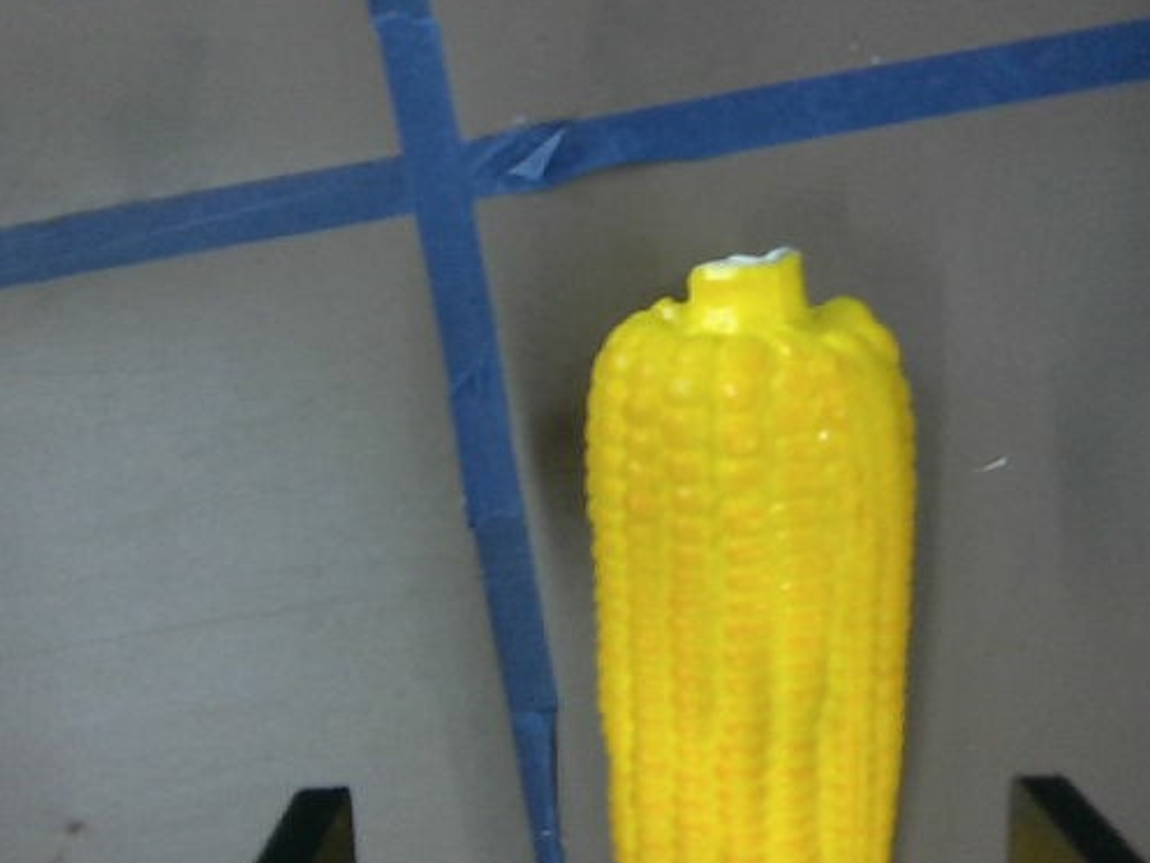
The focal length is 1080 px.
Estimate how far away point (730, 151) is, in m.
0.184
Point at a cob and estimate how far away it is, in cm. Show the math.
Position in the image: (753, 646)
Endpoints: (595, 610), (912, 610)
Apparent span = 912 - 595 = 317 px
Real span: about 5.0 cm
Depth = focal length * real span / apparent span = 1080 * 5.0 / 317 = 17.0 cm
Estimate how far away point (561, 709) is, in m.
0.208
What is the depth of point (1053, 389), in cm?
19.7
